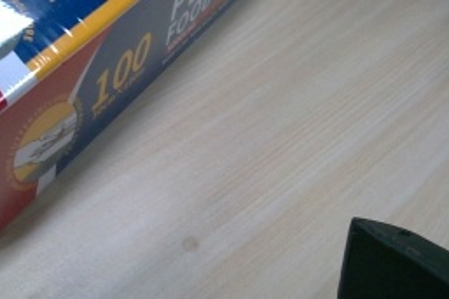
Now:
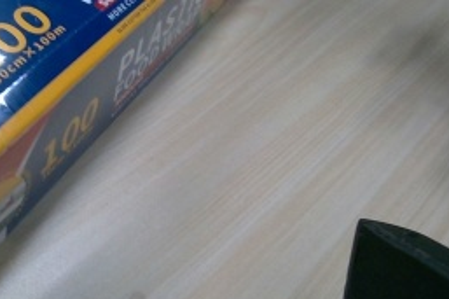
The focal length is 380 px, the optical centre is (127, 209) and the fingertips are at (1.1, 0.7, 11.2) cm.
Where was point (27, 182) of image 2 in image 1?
[78, 115]
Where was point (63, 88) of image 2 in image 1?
[118, 9]
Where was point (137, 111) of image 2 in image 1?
[188, 62]
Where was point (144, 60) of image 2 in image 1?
[197, 3]
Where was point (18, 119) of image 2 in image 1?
[72, 35]
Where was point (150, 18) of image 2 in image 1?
out of view
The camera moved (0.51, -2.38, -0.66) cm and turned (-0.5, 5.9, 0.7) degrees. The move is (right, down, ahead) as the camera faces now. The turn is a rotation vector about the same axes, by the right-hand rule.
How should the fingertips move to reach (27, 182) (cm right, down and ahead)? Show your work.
In image 1: (78, 115)
Lens distortion: small
Without the rotation = (78, 115) rotated by (0.5, -5.9, -0.7) degrees = (36, 111)
Disparity in y = 111 − 182 = -71 px
Pixels from centre = 111 − 209 = -98 px
Depth = (focal length × move down − pixels from centre × move ahead) ÷ disparity = (380 × (-2.38) − (-98) × (-0.66)) ÷ (-71) = (-904.4 − 64.68) ÷ (-71) = -969.08 ÷ (-71) = 13.6 cm
Right of the camera = (x − centre x) × depth ÷ focal length = (27 − 127) × 13.6 ÷ 380 = -3.6 cm
Down from the camera = (y − centre y) × depth ÷ focal length = (182 − 209) × 13.6 ÷ 380 = -1.0 cm
Offset = (right, down, depth) − fingertips = (-3.6, -1.0, 13.6) − (1.1, 0.7, 11.2) = (-4.7, -1.7, 2.4) cm
Between the fingers? no
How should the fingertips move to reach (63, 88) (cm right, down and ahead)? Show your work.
In image 1: (118, 9)
Lens distortion: small
Without the rotation = (118, 9) rotated by (0.5, -5.9, -0.7) degrees = (76, 3)
Disparity in y = 3 − 88 = -85 px
Pixels from centre = 3 − 209 = -206 px
Depth = (focal length × move down − pixels from centre × move ahead) ÷ disparity = (380 × (-2.38) − (-206) × (-0.66)) ÷ (-85) = (-904.4 − 135.96) ÷ (-85) = -1040.36 ÷ (-85) = 12.2 cm
Right of the camera = (x − centre x) × depth ÷ focal length = (63 − 127) × 12.2 ÷ 380 = -2.1 cm
Down from the camera = (y − centre y) × depth ÷ focal length = (88 − 209) × 12.2 ÷ 380 = -3.9 cm
Offset = (right, down, depth) − fingertips = (-2.1, -3.9, 12.2) − (1.1, 0.7, 11.2) = (-3.2, -4.6, 1.0) cm
Between the fingers? no
